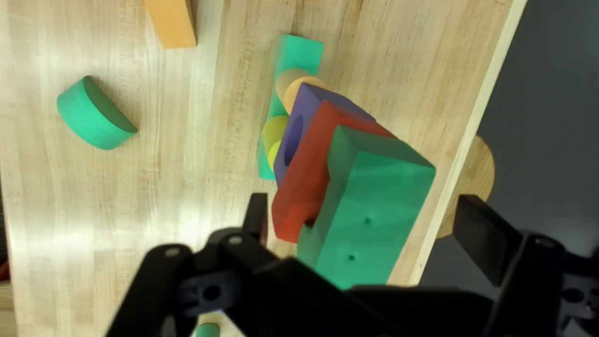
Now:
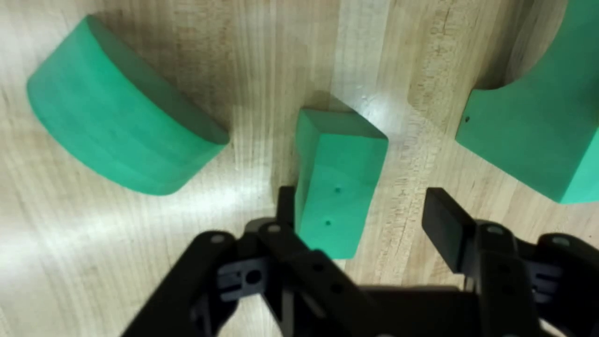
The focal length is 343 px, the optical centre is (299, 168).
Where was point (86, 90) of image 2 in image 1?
[75, 102]
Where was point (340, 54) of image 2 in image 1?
[191, 105]
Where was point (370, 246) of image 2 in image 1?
[214, 206]
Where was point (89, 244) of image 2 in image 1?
[67, 171]
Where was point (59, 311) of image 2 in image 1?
[47, 203]
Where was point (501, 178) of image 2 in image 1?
hidden
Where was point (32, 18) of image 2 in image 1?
[65, 74]
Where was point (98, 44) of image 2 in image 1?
[83, 88]
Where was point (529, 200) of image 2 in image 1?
hidden
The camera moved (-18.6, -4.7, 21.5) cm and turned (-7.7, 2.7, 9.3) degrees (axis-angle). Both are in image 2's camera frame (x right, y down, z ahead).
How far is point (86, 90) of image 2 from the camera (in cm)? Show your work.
In image 1: (75, 102)
Lens distortion: small
Without the rotation = (75, 102) rotated by (7.7, -2.7, -9.3) degrees = (32, 91)
Disparity in x = 32 - 86 = -54 px
Pixels from centre = 32 - 299 = -267 px
Depth = (focal length × move right - pixels from centre × move ahead) / disparity = (343 × (-18.6) - (-267) × 21.5) / (-54) = (-6379.8 - (-5740.5)) / (-54) = -639.3 / (-54) = 11.8 cm
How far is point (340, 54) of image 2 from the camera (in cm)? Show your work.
In image 1: (191, 105)
Lens distortion: small
Without the rotation = (191, 105) rotated by (7.7, -2.7, -9.3) degrees = (156, 75)
Disparity in x = 156 - 340 = -184 px
Pixels from centre = 156 - 299 = -143 px
Depth = (focal length × move right - pixels from centre × move ahead) / disparity = (343 × (-18.6) - (-143) × 21.5) / (-184) = (-6379.8 - (-3074.5)) / (-184) = -3305.3 / (-184) = 18.0 cm
